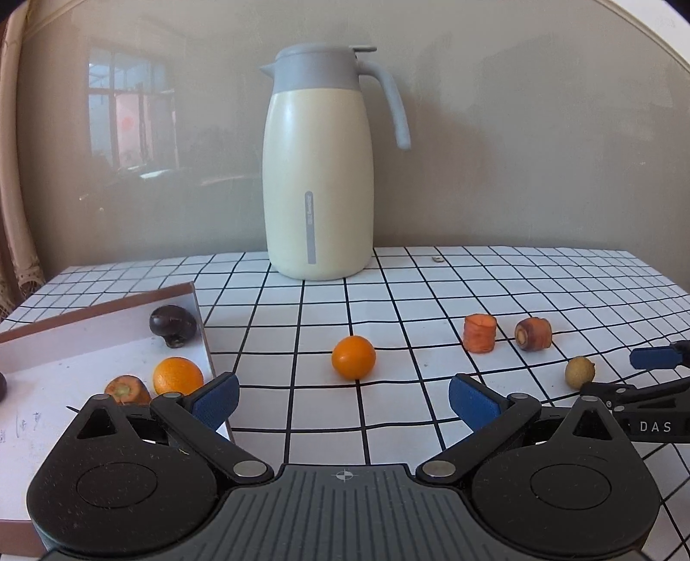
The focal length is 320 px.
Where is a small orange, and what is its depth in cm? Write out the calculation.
Location: (354, 357)
Edge pixels: (337, 373), (371, 343)
Apparent span = √((371 - 337)² + (373 - 343)²) = 45 px
Actual span ≈ 3.2 cm
Distance from the camera = focal length · actual span / apparent span = 320 · 3.2 / 45 = 22.8 cm
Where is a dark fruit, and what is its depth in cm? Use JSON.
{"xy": [174, 320], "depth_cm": 24.3}
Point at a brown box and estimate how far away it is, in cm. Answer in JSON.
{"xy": [86, 311], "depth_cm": 23.0}
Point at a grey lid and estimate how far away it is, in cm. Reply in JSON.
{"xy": [316, 70], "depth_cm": 27.4}
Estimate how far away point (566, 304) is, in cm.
32.1
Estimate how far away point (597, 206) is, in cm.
47.4
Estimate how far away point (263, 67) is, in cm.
30.4
